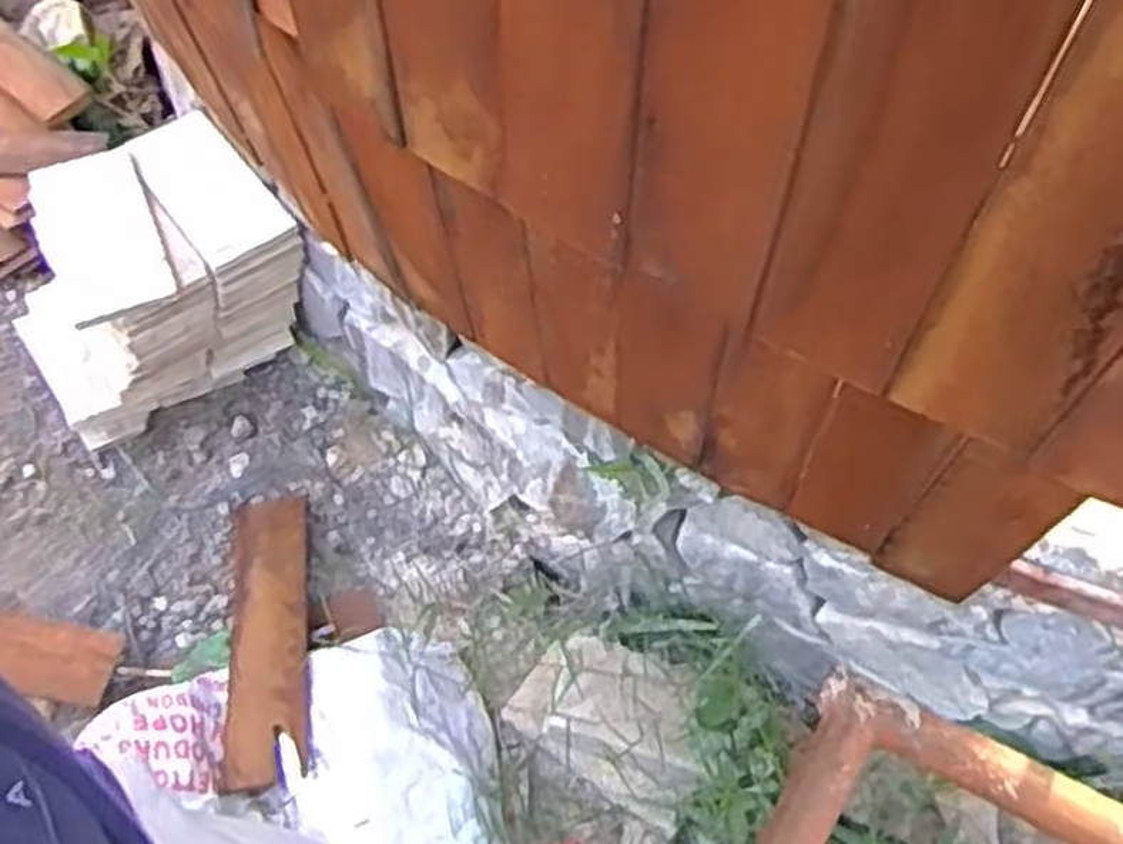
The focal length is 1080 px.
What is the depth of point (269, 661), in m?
1.10
